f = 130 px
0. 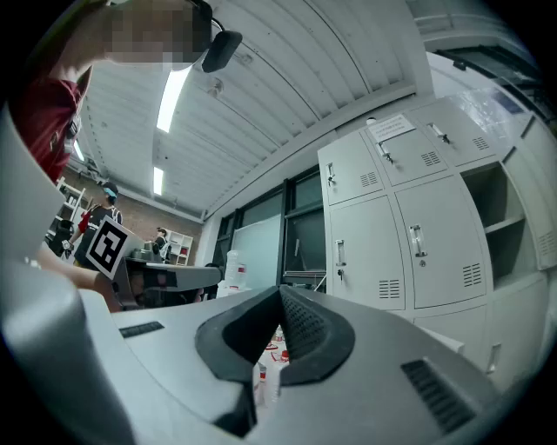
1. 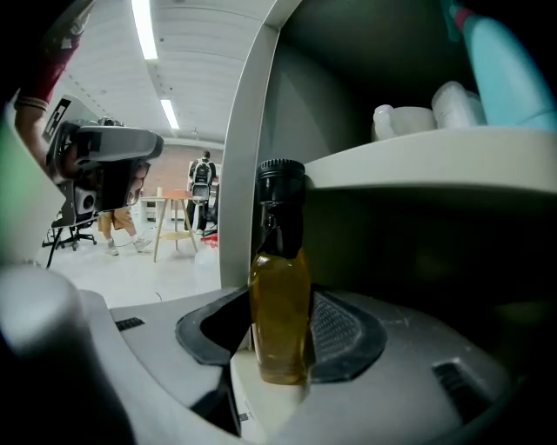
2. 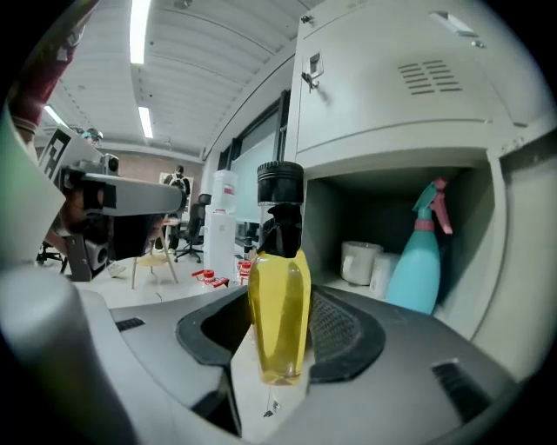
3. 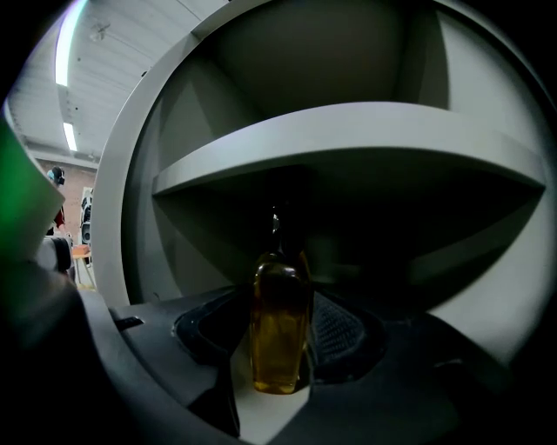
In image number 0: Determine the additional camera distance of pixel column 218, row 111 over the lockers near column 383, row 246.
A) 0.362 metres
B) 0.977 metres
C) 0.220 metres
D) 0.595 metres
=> B
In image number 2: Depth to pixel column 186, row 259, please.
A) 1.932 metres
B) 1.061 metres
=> A
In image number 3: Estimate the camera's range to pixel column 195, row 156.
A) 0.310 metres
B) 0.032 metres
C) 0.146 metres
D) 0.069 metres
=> D
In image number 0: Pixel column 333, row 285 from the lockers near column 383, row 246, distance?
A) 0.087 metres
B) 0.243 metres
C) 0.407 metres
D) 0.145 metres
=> B
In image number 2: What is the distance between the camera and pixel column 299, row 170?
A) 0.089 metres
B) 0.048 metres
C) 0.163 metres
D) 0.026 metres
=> A
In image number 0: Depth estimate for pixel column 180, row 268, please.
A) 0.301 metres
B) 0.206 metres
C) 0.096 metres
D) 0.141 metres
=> D
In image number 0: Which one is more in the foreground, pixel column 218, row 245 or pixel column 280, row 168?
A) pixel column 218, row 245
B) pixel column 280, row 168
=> B
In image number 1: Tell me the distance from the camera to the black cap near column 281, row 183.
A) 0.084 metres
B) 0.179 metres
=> A
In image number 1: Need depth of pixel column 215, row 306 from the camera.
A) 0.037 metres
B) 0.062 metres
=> B
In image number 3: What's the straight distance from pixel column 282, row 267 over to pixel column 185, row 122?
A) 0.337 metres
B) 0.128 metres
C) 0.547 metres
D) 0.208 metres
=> D
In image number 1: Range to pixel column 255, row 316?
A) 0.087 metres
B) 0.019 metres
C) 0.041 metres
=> A
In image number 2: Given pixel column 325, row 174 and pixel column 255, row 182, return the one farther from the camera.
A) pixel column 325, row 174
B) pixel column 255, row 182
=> B
